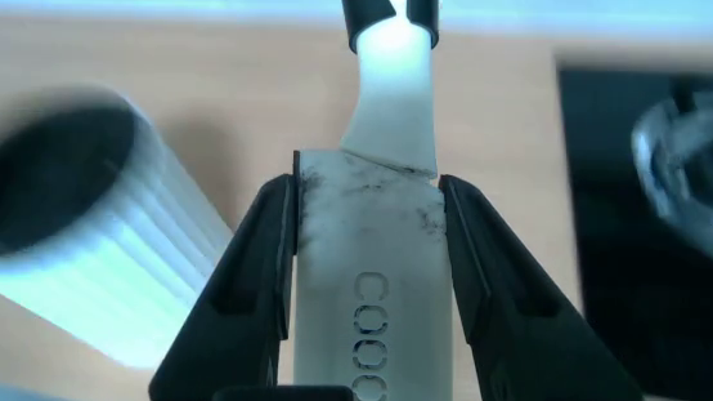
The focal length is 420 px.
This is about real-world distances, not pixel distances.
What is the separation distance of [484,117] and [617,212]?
201 mm

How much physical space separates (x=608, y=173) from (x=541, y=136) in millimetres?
92

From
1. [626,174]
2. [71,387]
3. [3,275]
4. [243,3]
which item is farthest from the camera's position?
[243,3]

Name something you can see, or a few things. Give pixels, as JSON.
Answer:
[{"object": "knife", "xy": [371, 264]}]

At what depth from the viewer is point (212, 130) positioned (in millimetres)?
609

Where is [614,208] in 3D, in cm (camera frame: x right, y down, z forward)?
(28.8, 0.9, 48.0)

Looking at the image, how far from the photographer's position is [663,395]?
37.0 centimetres

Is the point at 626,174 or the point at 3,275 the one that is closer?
the point at 3,275

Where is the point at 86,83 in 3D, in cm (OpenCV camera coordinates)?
(-47.5, -20.6, 71.2)

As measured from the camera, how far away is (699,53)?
595 millimetres

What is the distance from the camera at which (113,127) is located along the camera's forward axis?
0.30m

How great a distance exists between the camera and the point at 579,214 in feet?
1.57

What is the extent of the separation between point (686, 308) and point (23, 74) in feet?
3.44

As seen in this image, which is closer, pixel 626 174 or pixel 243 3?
pixel 626 174

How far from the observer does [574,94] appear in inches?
22.91

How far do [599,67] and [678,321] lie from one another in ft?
1.17

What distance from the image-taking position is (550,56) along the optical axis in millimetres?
614

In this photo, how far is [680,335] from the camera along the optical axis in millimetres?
396
